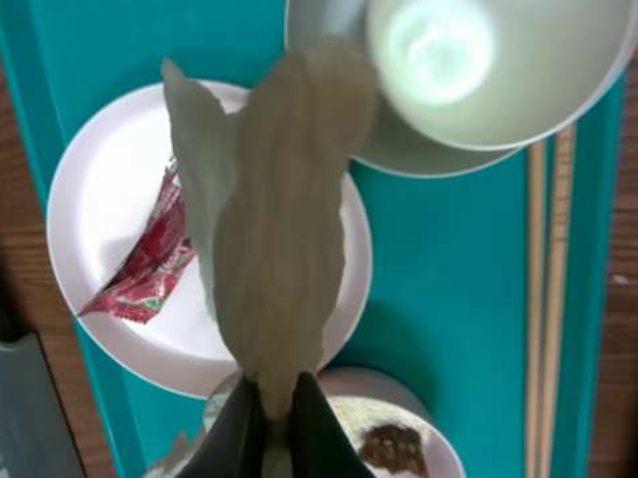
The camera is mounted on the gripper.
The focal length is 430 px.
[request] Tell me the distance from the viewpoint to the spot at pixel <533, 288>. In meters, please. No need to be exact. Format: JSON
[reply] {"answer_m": 0.25}
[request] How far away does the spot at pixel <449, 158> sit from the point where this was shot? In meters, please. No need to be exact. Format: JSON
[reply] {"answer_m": 0.19}
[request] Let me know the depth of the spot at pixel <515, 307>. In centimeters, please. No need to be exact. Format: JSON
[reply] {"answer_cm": 25}
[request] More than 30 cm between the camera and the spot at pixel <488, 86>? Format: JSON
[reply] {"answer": false}
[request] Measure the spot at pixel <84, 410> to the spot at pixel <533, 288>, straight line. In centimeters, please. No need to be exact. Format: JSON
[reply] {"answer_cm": 31}
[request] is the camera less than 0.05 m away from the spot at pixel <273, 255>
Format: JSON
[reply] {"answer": false}
